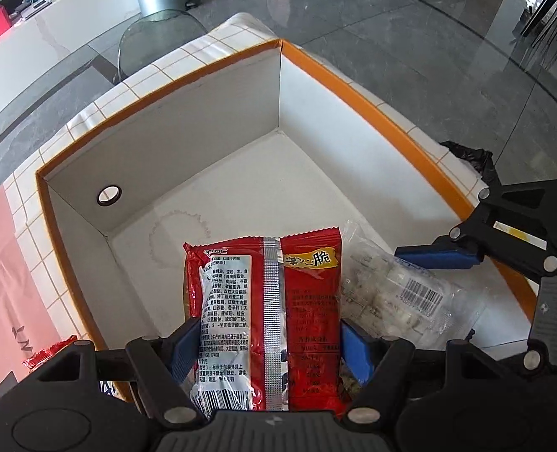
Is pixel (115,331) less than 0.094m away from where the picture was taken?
no
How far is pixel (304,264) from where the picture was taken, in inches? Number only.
5.9
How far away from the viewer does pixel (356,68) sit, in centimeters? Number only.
97.0
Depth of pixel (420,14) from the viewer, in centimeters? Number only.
122.3
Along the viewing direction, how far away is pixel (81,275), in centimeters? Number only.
15.9
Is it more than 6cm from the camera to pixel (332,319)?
yes
